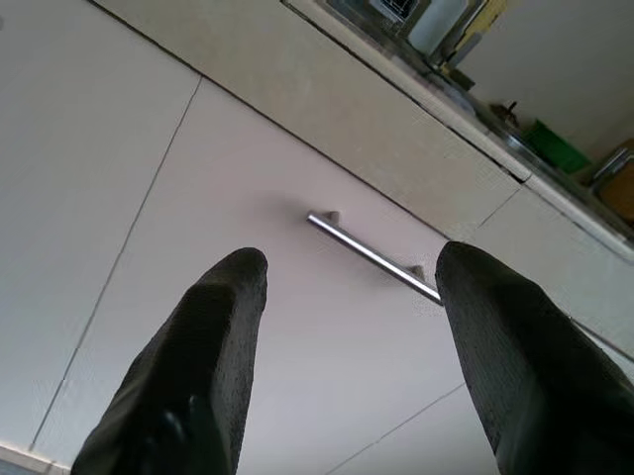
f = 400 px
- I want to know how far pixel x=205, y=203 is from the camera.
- The depth is 33.5 centimeters.
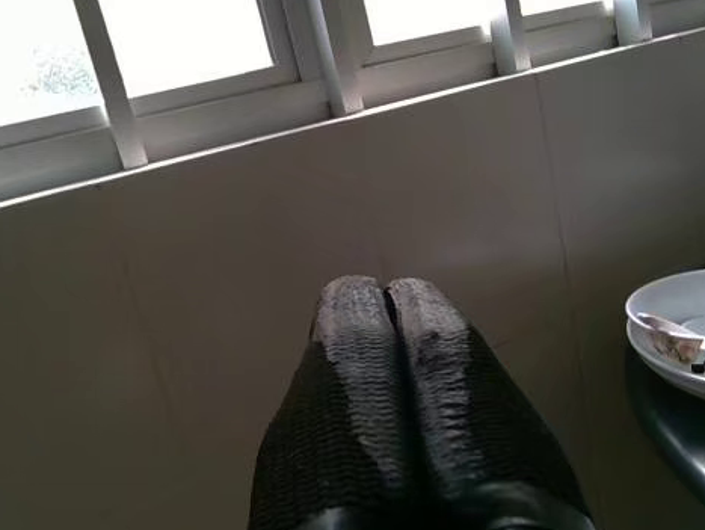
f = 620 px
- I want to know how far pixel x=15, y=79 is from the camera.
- The depth is 45.1 centimeters.
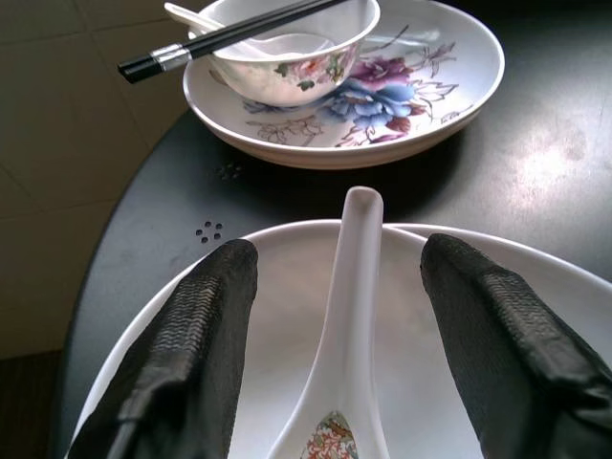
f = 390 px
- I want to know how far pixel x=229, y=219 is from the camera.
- The depth is 22.6 centimeters.
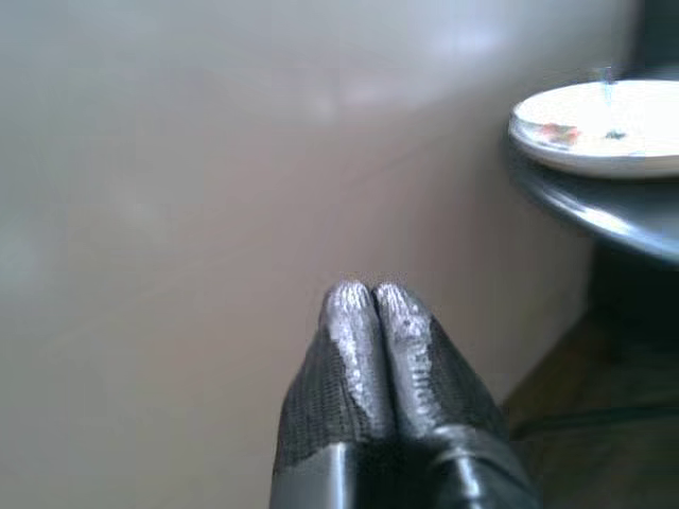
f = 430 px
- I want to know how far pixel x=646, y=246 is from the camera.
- The depth is 31.6 centimeters.
